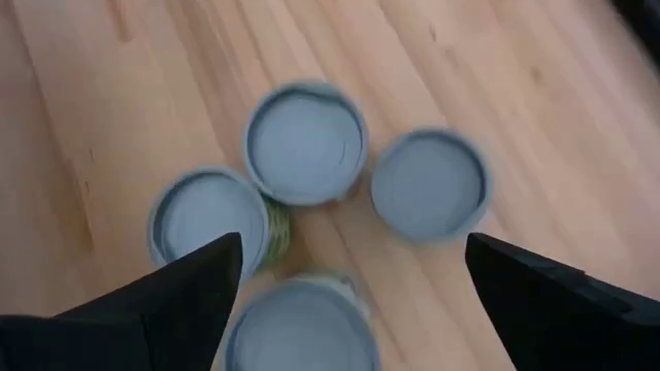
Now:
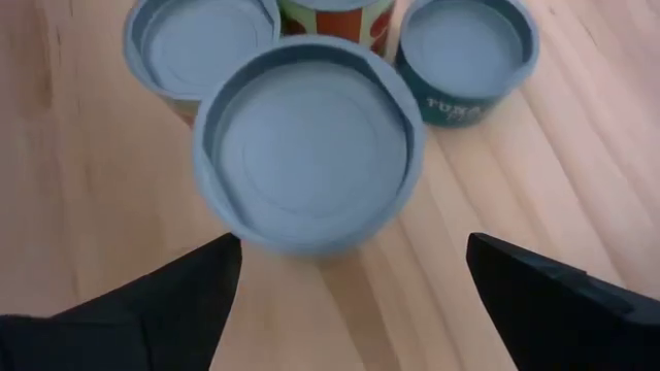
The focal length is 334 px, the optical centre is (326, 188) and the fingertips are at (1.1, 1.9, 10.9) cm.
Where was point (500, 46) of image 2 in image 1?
[459, 183]
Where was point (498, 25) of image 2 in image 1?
[459, 162]
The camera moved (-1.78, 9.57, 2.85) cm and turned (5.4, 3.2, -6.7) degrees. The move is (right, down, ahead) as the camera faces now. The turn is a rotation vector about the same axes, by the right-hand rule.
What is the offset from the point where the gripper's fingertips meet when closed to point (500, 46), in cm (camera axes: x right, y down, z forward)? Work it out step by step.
Match in image 1: (459, 183)
Lens distortion: small
Without the rotation = (459, 183) rotated by (-5.4, -3.2, 6.7) degrees = (436, 229)
Shift in y = 229 - 46 = 183 px
Pixels from centre = 229 - 188 = 41 px
Depth = (focal length * move down - pixels from centre * move ahead) / shift = (334 * 9.57 - 41 * 2.85) / 183 = (3196.38 - 116.85) / 183 = 3079.53 / 183 = 16.8 cm
Right of the camera ~ 8.9 cm
Down from the camera ~ -7.2 cm
Offset = (right, down, depth) - fingertips = (8.9, -7.2, 16.8) - (1.1, 1.9, 10.9) = (7.8, -9.1, 5.9) cm
Would the fingertips close on that exact spot? no
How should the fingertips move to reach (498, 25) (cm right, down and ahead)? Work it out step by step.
Match in image 1: (459, 162)
Lens distortion: small
Without the rotation = (459, 162) rotated by (-5.4, -3.2, 6.7) degrees = (438, 208)
Shift in y = 208 - 25 = 183 px
Pixels from centre = 208 - 188 = 20 px
Depth = (focal length * move down - pixels from centre * move ahead) / shift = (334 * 9.57 - 20 * 2.85) / 183 = (3196.38 - 57) / 183 = 3139.38 / 183 = 17.2 cm
Right of the camera ~ 9.0 cm
Down from the camera ~ -8.5 cm
Offset = (right, down, depth) - fingertips = (9.0, -8.5, 17.2) - (1.1, 1.9, 10.9) = (7.9, -10.4, 6.3) cm
Would the fingertips close on that exact spot? no
